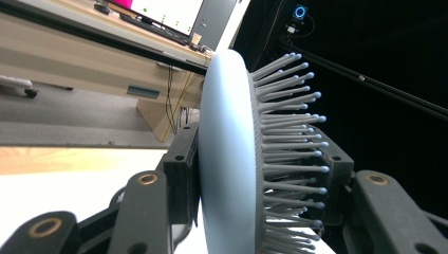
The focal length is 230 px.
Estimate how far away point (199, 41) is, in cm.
201.0
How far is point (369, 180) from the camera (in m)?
0.071
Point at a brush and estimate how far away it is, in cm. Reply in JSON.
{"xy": [253, 178], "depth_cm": 7.2}
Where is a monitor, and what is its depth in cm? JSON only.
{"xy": [173, 13], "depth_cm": 163.5}
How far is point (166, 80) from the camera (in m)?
1.539
